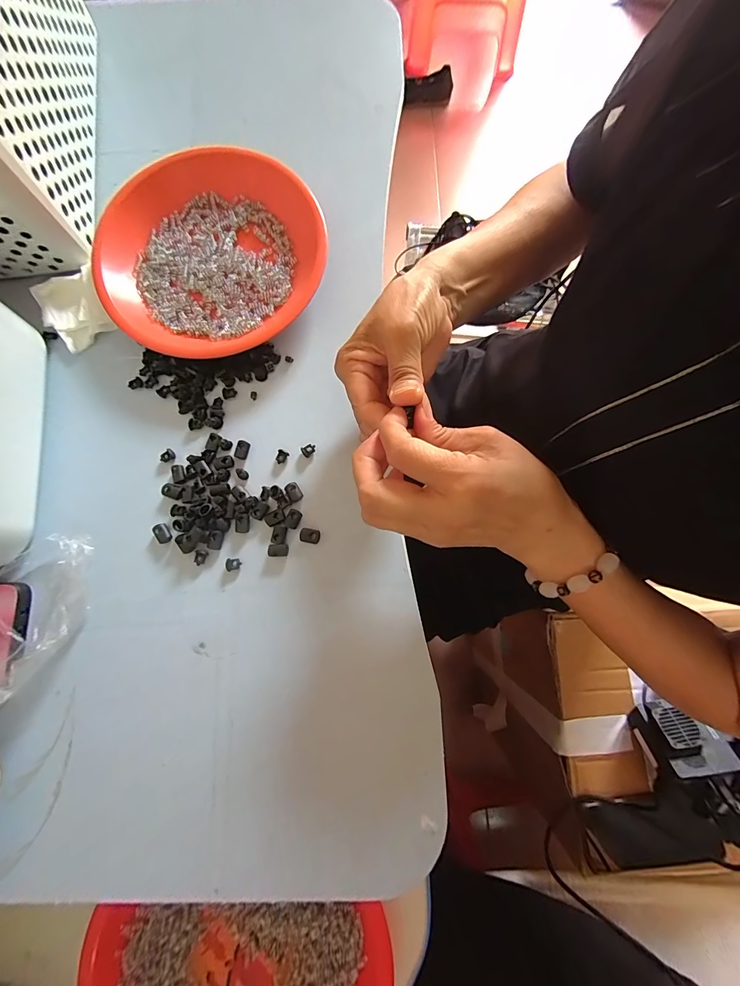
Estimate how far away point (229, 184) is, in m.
0.311
